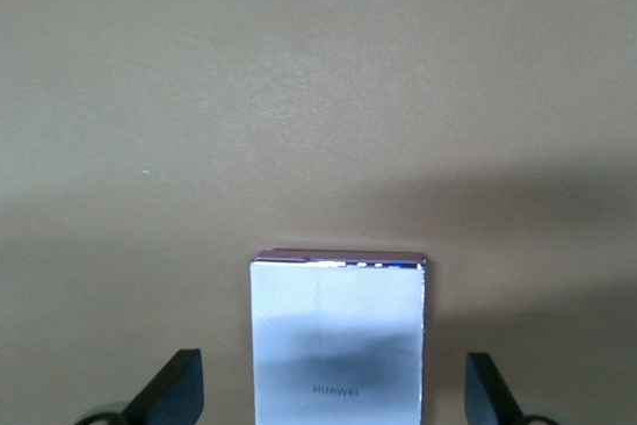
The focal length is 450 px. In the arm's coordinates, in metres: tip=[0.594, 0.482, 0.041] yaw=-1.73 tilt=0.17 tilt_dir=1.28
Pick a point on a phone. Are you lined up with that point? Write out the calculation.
Phone: at (338, 348)
Where the gripper would land: (351, 338)
Error right in the picture ≈ -0.006 m
Error up in the picture ≈ -0.005 m
Picture right, in the arm's axes = (cos(yaw), sin(yaw)) = (cos(-1.73), sin(-1.73)) = (-0.159, -0.987)
Picture up, in the arm's axes = (-sin(yaw), cos(yaw)) = (0.987, -0.159)
Move = error right · picture right + error up · picture up = -0.006 · (-0.159, -0.987) + (-0.005) · (0.987, -0.159) = (-0.004, 0.007) m
Goal = tip + move = (0.594, 0.482) + (-0.004, 0.007) = (0.590, 0.489) m
Distance to move = √((-0.004)² + 0.007²) = 0.008 m
Lined up (within 0.02 m)? 0.008 < 0.02, so yes
